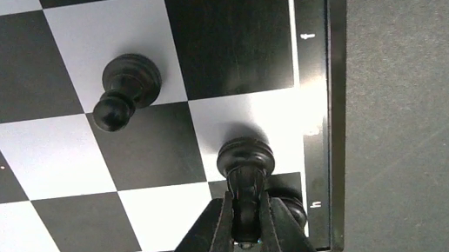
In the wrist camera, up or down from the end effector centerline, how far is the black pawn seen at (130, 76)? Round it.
Up by 4 cm.
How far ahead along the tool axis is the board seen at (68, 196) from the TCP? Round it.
About 2 cm.
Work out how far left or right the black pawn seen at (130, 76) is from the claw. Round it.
Left by 3 cm.
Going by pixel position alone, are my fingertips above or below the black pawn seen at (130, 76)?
Below.
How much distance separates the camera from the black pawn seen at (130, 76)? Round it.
About 9 cm.
